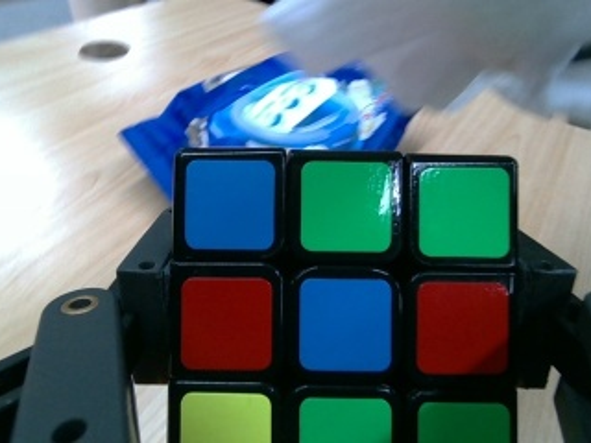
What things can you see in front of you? A puzzle cube, a blue packet, a blurry white object and a table
What is the depth value of point (257, 395) (centimeters)? No need to be exact. About 7 centimeters
Give the 3D distance separating the cube at (348, 298) and point (217, 233). I need it in centimeters. No need to be exact. About 3 centimeters
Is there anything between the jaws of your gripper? Yes, something is held between the jaws.
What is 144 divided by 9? 16
Camera distance of the cube at (348, 298) (centimeters)? No need to be exact. About 7 centimeters
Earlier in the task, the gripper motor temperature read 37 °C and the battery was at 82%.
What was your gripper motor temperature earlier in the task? 37 °C
Find the depth of point (139, 167). I need it in centimeters. No need to be exact. About 28 centimeters
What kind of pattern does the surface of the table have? Light wood grain
